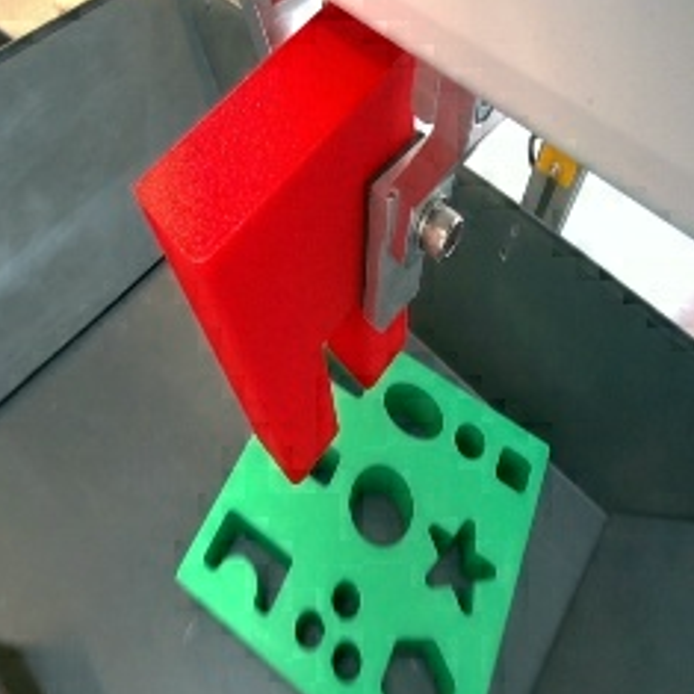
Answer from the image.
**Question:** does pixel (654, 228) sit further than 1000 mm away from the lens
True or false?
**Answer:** false

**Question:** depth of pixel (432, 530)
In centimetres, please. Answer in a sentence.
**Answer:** From the lens, pixel (432, 530) is about 38.1 cm away.

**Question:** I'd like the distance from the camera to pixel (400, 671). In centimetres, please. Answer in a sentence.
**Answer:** In camera coordinates, pixel (400, 671) has a depth of 37.1 cm.

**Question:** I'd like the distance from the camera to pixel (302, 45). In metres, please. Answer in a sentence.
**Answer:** From the viewpoint of this photo, pixel (302, 45) is 0.111 m away.

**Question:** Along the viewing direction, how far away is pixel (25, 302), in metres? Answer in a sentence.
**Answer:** Seen from the camera, pixel (25, 302) lies at a depth of 0.456 m.

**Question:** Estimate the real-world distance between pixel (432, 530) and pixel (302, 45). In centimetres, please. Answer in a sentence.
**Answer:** Pixel (302, 45) lies at a distance from pixel (432, 530) of about 32.8 cm.

